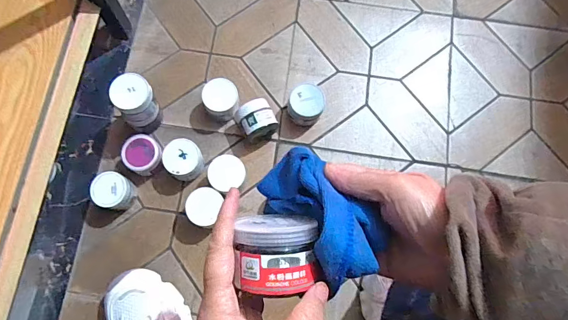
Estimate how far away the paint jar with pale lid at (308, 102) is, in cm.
64.8
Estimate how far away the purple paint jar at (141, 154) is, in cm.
63.5
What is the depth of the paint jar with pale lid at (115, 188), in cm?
61.0
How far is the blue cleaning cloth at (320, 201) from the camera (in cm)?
27.6
